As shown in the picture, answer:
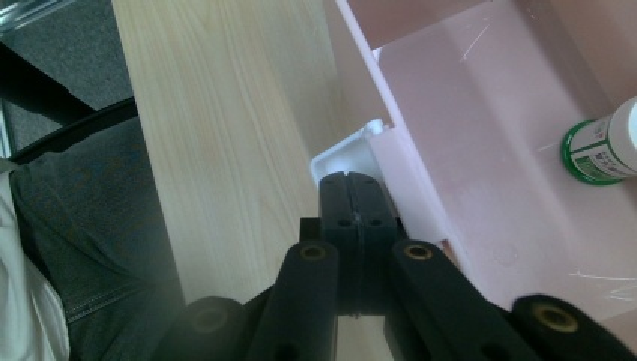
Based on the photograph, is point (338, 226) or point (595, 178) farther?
point (595, 178)

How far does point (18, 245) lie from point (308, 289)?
13.56 inches

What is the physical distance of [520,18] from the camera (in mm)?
214

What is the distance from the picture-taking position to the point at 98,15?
1.069 metres

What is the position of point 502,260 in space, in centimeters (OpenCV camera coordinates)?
(11.1, 4.9, 19.6)

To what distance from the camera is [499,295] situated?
19.3 cm

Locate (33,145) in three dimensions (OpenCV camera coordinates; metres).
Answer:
(-0.385, -0.047, 0.440)

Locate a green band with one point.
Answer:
(567, 154)

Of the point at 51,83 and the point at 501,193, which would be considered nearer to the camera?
the point at 501,193

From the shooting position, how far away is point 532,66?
0.682 ft

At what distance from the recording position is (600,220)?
190mm

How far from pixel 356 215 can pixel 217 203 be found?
0.538 ft

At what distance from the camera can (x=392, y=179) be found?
0.290 ft

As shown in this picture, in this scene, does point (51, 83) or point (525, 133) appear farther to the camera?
point (51, 83)

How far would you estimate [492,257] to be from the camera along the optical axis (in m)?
0.197

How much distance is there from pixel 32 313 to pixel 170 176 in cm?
17.9

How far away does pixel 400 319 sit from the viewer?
69mm

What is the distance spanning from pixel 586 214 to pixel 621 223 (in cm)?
1.8

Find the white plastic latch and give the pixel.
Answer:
(349, 155)
